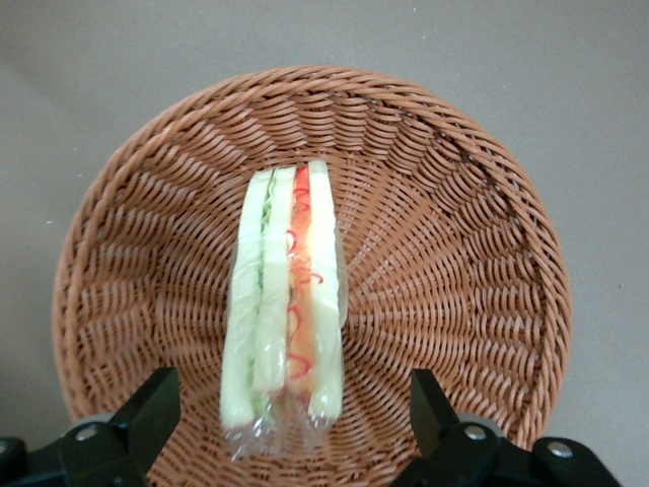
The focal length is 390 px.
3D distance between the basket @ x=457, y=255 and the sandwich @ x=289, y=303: 0.14 metres
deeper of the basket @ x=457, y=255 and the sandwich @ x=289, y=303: the basket
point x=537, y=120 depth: 0.27 metres
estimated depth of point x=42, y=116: 0.26 metres
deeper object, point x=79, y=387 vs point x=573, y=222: point x=573, y=222
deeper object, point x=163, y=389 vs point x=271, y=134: point x=271, y=134
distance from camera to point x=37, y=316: 0.27 metres
